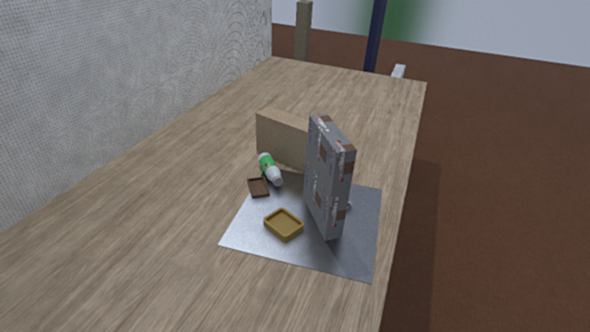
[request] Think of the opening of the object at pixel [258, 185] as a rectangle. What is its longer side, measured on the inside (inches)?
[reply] 3
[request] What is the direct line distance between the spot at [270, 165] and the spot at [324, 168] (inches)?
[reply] 11
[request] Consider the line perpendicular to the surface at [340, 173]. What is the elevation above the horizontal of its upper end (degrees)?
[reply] 0
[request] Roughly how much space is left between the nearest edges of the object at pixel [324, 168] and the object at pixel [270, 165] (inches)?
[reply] 3
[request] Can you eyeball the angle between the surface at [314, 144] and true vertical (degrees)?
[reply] 0
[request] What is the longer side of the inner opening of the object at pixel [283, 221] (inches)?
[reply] 3
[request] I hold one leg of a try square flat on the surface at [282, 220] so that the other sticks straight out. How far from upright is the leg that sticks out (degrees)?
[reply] 0
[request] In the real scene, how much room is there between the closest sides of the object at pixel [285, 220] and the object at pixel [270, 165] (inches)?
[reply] 4
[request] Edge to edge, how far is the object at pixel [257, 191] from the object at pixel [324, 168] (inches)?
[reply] 4
